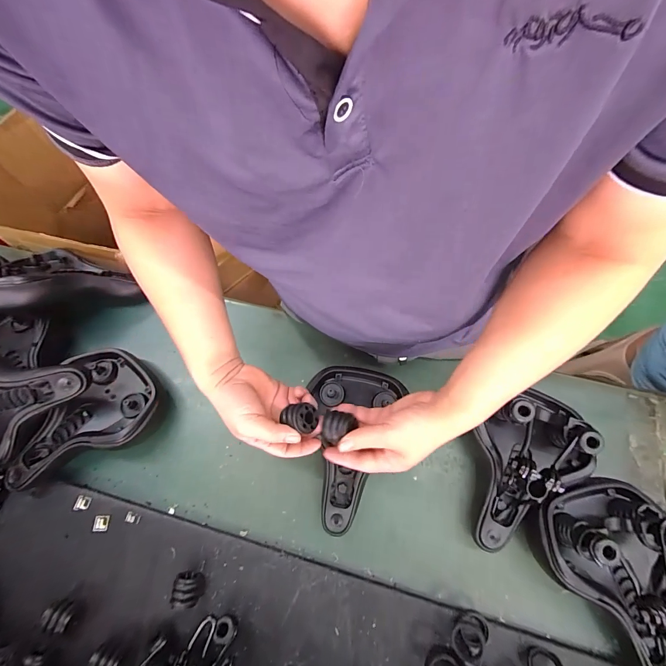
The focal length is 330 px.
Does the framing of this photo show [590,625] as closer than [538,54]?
No

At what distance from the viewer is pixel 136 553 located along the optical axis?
0.510m

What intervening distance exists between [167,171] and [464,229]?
20.2 cm

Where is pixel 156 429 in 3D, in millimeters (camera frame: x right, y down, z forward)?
(-319, 174, 603)

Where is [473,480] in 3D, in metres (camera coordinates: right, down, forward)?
(0.230, 0.243, 0.547)

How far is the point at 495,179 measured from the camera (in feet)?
0.615

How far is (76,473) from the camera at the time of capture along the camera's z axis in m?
0.561

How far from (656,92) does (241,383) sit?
0.402 meters

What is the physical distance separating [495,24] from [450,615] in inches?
25.27

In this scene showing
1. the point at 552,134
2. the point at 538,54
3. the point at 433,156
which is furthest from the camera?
the point at 433,156

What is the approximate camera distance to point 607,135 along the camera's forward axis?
16.9 cm

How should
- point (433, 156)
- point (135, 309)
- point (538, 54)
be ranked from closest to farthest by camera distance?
point (538, 54) < point (433, 156) < point (135, 309)

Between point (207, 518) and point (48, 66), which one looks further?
point (207, 518)

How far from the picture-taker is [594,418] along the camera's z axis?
60.6cm

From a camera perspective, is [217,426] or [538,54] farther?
[217,426]

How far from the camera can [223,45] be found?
148mm

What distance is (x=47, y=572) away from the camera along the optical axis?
0.497 metres

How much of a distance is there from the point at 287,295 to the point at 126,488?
0.472m

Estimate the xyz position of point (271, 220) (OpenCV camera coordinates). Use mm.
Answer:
(-45, -81, 242)

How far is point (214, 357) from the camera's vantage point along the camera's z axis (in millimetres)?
408

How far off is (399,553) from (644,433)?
468 millimetres

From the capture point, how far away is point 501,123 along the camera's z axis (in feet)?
0.528

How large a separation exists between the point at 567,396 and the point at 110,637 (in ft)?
2.732
